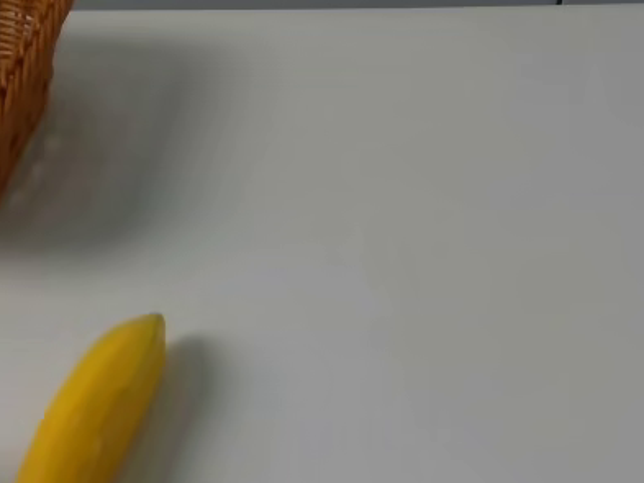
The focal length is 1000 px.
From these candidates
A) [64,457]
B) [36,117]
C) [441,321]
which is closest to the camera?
[64,457]

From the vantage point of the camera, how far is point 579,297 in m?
0.491

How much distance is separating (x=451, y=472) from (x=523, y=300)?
0.108 meters

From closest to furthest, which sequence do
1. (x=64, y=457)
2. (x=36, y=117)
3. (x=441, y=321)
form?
1. (x=64, y=457)
2. (x=441, y=321)
3. (x=36, y=117)

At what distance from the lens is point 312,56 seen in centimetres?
64.8

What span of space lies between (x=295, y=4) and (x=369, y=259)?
1.096ft

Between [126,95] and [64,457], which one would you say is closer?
[64,457]

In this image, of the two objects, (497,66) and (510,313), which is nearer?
(510,313)

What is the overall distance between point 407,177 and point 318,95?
9.3 cm

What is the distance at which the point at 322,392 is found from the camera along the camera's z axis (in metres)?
0.454

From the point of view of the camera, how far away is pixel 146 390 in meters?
0.443

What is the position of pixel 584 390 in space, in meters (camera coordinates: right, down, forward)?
(0.120, 0.068, 0.449)

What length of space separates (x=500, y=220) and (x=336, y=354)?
0.127 m

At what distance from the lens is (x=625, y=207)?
21.13 inches

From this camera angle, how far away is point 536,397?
1.469 feet

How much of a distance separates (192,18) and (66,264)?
0.761 feet

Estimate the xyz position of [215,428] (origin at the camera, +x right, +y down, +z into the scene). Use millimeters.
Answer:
(-47, 83, 442)

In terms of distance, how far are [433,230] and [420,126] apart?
0.290ft

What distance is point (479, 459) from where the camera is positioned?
1.394 feet

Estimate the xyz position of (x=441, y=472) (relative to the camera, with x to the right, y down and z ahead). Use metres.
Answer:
(0.051, 0.099, 0.421)

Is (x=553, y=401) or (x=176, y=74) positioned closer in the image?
(x=553, y=401)

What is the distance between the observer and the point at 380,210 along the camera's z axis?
541 millimetres

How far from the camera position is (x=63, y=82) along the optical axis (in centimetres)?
63.4
